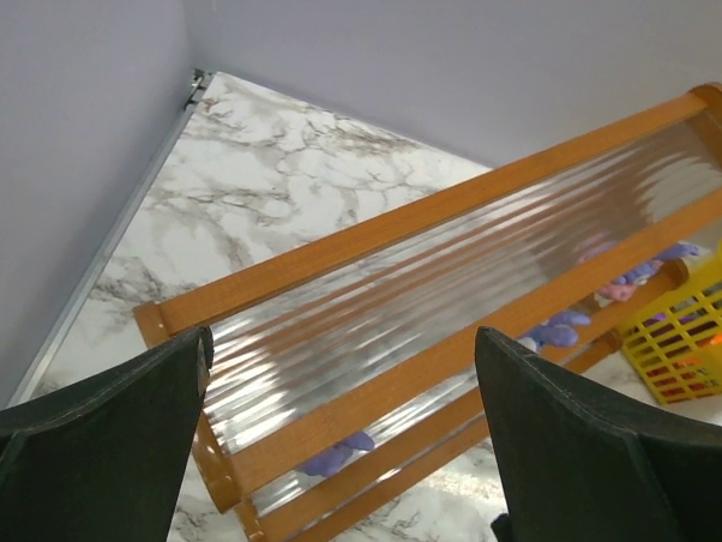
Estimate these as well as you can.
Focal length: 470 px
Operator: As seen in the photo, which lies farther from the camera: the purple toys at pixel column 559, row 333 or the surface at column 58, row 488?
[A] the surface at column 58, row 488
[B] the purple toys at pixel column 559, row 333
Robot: [B]
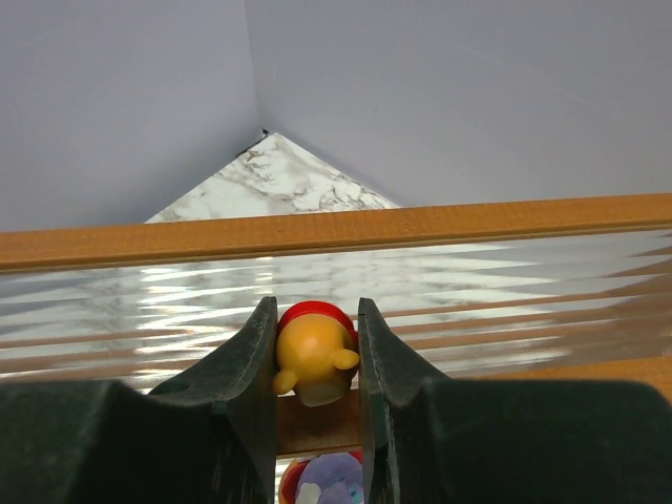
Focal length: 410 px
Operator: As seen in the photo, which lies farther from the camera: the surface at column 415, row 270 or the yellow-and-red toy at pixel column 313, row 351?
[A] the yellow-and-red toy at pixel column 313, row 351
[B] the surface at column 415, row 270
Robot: [B]
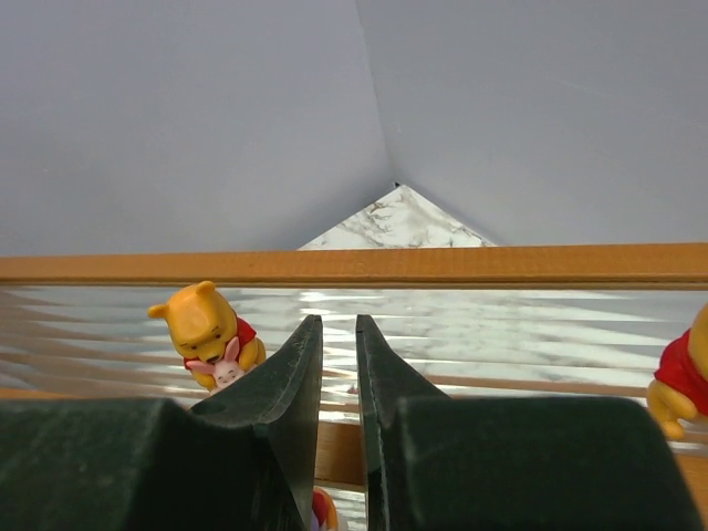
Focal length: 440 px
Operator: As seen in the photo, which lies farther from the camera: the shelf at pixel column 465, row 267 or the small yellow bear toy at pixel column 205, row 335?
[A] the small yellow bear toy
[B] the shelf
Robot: [B]
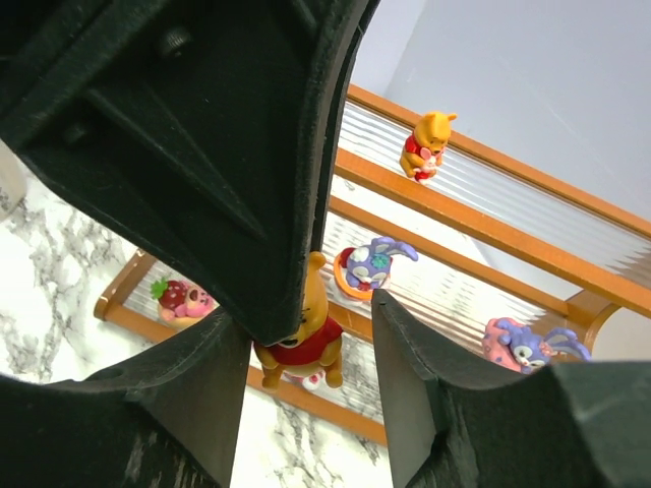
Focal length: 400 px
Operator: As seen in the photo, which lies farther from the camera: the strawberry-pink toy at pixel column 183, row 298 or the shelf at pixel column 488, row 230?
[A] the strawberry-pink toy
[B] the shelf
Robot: [A]
